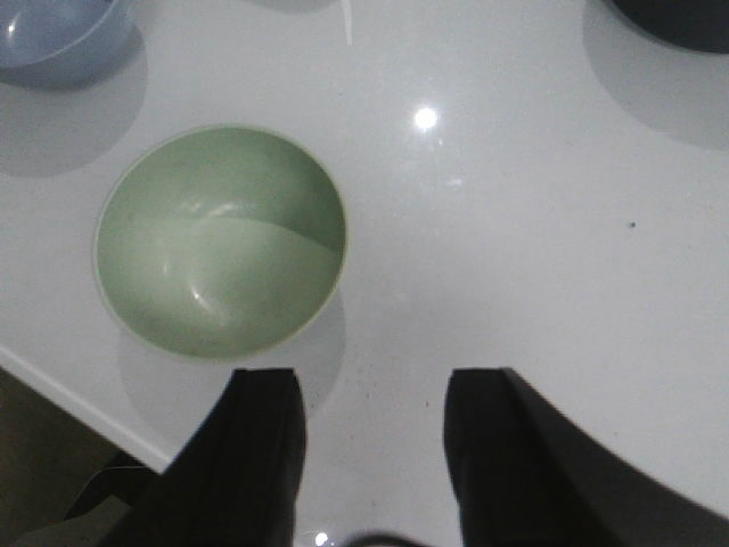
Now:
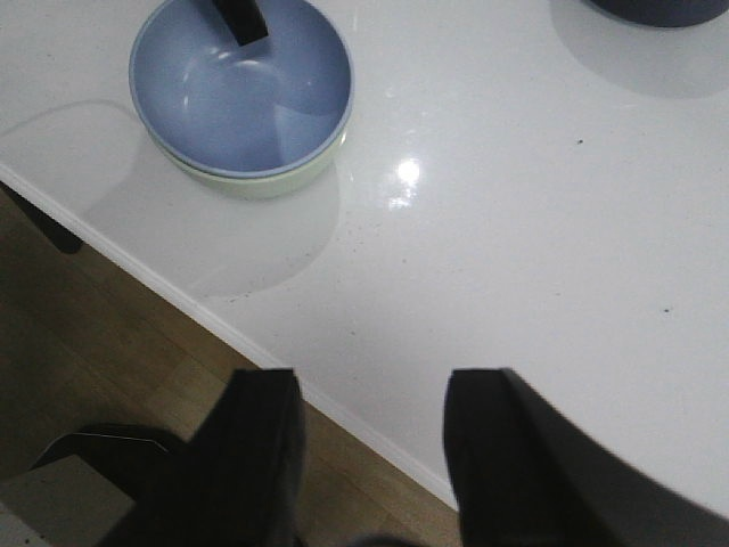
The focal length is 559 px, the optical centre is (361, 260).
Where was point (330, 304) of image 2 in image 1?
[345, 469]
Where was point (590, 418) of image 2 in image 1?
out of view
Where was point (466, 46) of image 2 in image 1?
[481, 103]
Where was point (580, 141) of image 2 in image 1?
[629, 220]
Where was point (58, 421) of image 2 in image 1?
[94, 449]
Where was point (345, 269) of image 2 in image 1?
[358, 420]
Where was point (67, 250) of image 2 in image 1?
hidden
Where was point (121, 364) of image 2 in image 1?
hidden
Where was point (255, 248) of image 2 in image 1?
hidden
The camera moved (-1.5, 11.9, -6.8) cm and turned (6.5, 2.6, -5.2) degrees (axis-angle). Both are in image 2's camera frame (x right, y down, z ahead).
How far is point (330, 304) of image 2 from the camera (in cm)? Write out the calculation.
Match in image 1: (345, 469)
Lens distortion: small
With the camera's turn undone = (345, 469) rotated by (-6.5, -2.6, 5.2) degrees = (295, 542)
Parallax in y = 542 - 304 = 238 px
Pixels from centre = 542 - 260 = 282 px
Depth = (focal length * move down - pixels from centre * move ahead) / parallax = (559 * 11.9 - 282 * (-6.8)) / 238 = (6652.1 - (-1917.6)) / 238 = 8569.7 / 238 = 36.0 cm
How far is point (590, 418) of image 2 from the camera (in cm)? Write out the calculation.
Match in image 1: out of view, so can't triangulate
Depth by eye ~ 34.2 cm
